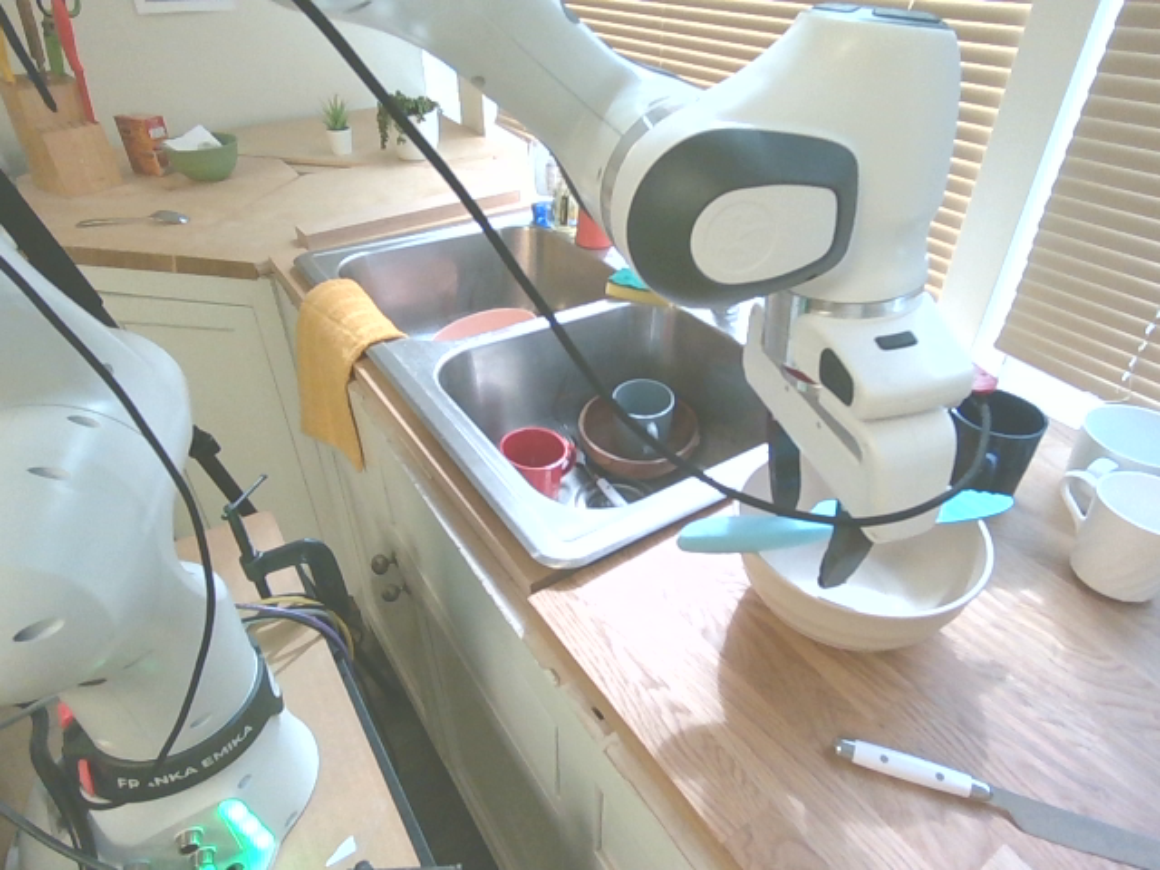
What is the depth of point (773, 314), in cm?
40.8
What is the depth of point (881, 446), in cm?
36.2
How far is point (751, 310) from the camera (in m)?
0.510
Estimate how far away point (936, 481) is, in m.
0.374
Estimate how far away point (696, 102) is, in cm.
32.6
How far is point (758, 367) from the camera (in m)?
0.516
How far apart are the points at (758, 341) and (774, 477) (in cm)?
10.8
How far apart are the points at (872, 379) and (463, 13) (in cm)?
26.8
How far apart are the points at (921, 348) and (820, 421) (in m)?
0.083
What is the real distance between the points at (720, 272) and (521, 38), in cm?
16.2
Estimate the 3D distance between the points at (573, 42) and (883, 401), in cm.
24.5
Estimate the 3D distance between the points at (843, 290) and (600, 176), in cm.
13.9
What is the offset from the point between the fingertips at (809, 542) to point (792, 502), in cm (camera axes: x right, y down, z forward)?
-0.3, -2.7, 2.9
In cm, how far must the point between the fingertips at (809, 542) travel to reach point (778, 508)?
4.0
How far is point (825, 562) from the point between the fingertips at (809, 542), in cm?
5.1
